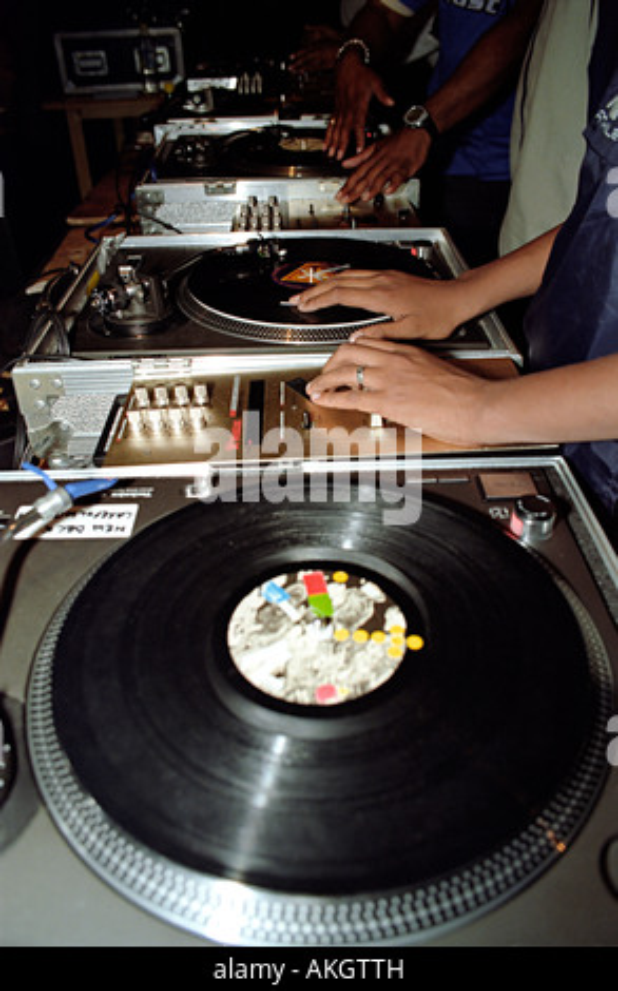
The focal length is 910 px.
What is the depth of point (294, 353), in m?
0.76
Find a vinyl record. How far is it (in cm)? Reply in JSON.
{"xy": [325, 734], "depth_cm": 46.5}
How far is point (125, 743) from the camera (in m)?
0.46
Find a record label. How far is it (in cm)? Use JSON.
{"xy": [319, 637], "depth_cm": 52.3}
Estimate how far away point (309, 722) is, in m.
0.47
